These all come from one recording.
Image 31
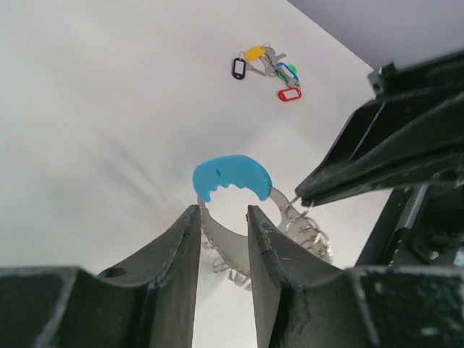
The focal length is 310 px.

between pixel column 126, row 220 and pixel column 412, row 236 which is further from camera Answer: Pixel column 412, row 236.
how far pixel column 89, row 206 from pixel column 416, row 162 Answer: 11.9 in.
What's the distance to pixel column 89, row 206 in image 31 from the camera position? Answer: 13.0 in.
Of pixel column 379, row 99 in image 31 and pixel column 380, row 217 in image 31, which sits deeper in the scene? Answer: Pixel column 380, row 217 in image 31.
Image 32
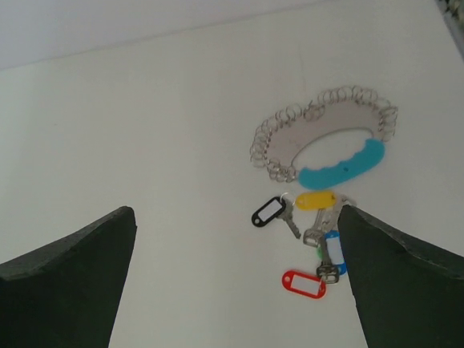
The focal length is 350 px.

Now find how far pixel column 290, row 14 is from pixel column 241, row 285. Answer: 18.0 in.
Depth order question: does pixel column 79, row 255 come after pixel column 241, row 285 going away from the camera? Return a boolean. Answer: False
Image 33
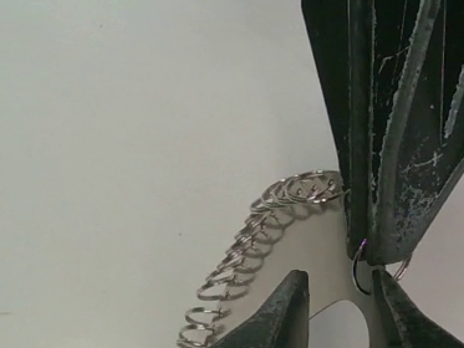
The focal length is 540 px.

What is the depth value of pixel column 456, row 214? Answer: 16.2 in.
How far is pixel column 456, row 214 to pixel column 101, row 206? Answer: 10.9 in.
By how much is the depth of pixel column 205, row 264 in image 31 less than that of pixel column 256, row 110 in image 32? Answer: 6.6 in.
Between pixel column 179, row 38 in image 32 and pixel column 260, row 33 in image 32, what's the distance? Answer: 5.9 in.
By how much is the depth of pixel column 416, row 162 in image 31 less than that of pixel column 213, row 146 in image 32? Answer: 12.9 in.
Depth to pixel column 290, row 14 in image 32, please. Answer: 23.3 in.
